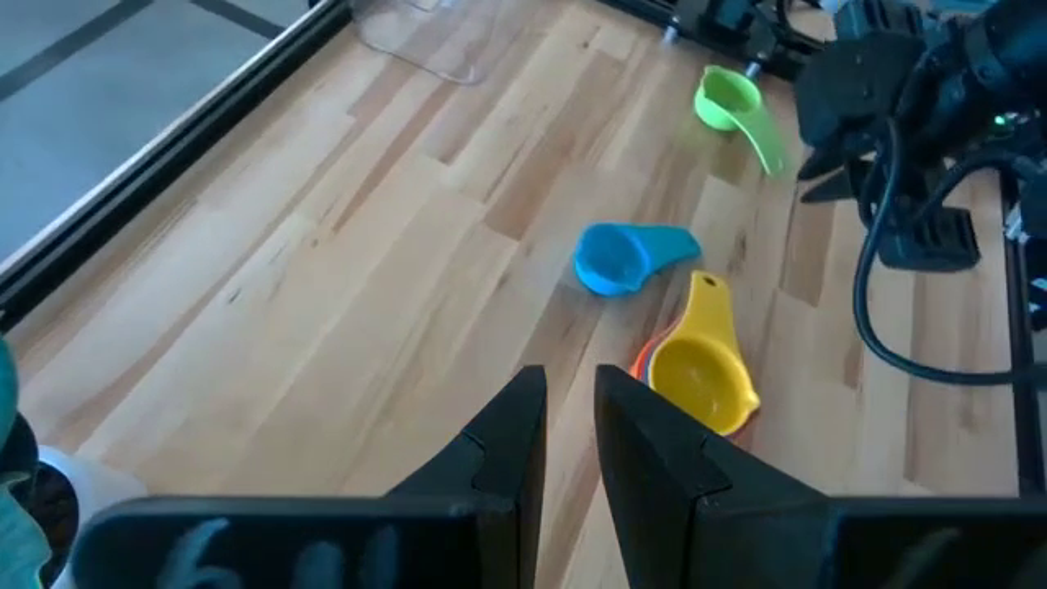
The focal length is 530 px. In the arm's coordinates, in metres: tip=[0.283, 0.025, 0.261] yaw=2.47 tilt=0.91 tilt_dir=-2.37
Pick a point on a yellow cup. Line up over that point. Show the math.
Yellow cup: pixel (699, 375)
Spot straight below the gripper: (478, 548)
Gap right in the picture: about 0.149 m
Gap up in the picture: about 0.110 m
Picture right, in the arm's axes = (cos(yaw), sin(yaw)) = (cos(2.47), sin(2.47)) = (-0.783, 0.622)
Picture up, in the arm's axes = (-sin(yaw), cos(yaw)) = (-0.622, -0.783)
Move = gap right * picture right + gap up * picture up = 0.149 * (-0.783, 0.622) + 0.110 * (-0.622, -0.783) = (-0.185, 0.007) m
Target = tip + move = (0.283, 0.025) + (-0.185, 0.007) = (0.098, 0.032) m
Distance to move = sqrt((-0.185)^2 + 0.007^2) = 0.185 m
Lined up before the move (within 0.02 m)? 0.185 >= 0.02, so no
